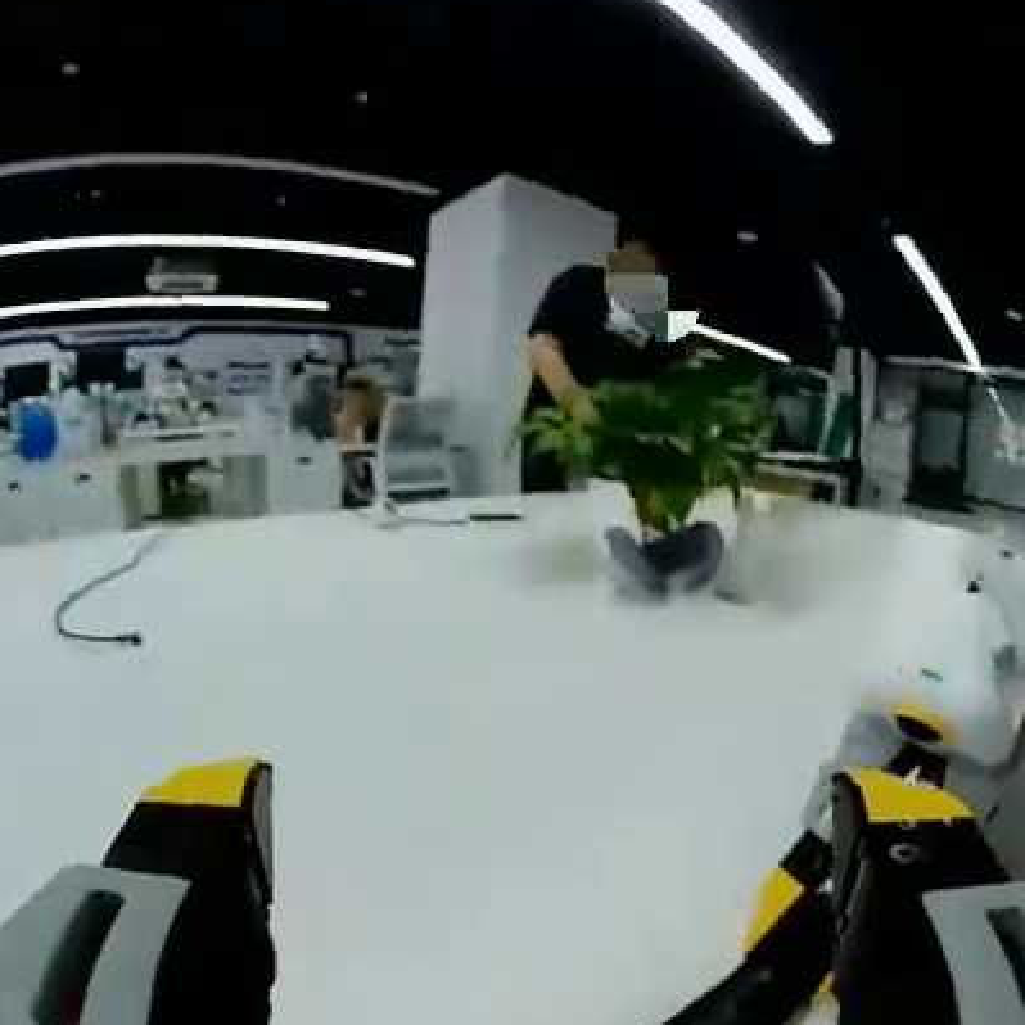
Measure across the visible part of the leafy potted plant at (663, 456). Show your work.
Actual size ≈ 30.1 cm
Edges: (633, 384), (713, 574)
Size in pixels = √((713 - 633)² + (574 - 384)²) = 206 px
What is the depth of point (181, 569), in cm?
65.9
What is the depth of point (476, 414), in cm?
319.6
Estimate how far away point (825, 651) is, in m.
0.543
